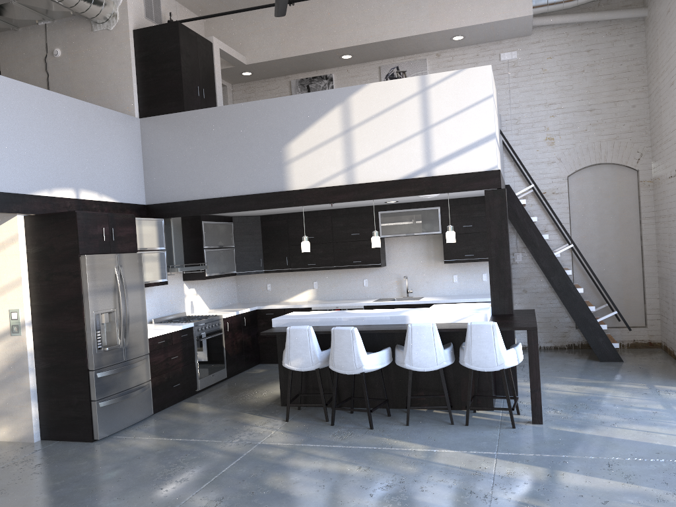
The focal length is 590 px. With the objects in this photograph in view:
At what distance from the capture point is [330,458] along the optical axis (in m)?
4.69

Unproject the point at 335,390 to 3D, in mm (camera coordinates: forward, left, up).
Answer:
(5549, 28, -1213)

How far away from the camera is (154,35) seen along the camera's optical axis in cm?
740

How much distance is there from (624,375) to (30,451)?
6.30m

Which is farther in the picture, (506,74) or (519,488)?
(506,74)

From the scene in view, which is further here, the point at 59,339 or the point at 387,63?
the point at 387,63

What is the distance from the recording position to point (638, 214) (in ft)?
27.2

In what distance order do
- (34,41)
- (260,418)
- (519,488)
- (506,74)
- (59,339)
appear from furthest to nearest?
(506,74) > (34,41) > (260,418) > (59,339) > (519,488)

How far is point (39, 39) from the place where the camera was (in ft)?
25.7

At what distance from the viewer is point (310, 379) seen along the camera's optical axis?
627 centimetres

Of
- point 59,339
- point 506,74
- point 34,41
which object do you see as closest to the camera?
point 59,339

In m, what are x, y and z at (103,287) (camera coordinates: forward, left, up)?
(5.66, 2.26, -0.24)

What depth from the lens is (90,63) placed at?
7615 mm

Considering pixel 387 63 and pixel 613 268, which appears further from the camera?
pixel 387 63

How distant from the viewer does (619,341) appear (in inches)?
329

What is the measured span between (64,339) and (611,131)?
7.48m

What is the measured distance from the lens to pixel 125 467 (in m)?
4.78

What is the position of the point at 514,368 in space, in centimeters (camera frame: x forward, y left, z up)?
(618, -186, -112)

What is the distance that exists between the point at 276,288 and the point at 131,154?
3.27 metres

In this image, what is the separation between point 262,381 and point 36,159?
3765mm

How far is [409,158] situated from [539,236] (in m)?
2.41

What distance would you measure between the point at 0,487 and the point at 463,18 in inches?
297

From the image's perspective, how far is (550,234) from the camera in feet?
28.2
